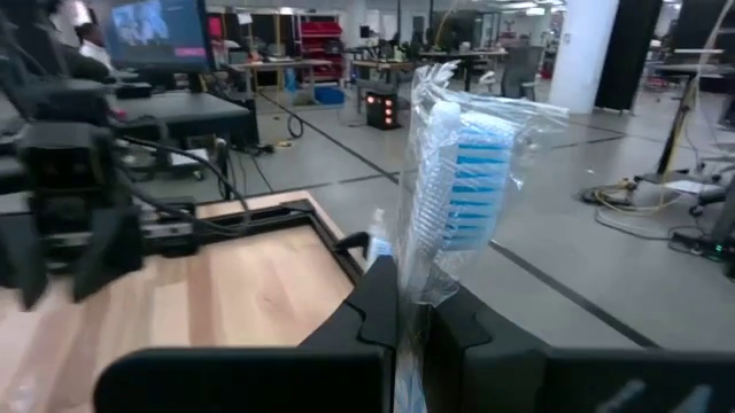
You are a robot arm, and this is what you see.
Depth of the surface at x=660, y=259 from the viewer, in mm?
Roughly 2151 millimeters from the viewpoint.
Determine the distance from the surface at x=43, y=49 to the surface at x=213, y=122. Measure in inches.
Somewhere around 25.9 inches.
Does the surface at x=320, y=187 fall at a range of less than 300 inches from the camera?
yes
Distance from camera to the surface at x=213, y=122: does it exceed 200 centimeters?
no
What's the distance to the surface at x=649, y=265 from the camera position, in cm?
That's 209.0 centimeters.
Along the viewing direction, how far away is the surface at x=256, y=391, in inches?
That's 1.4 inches.
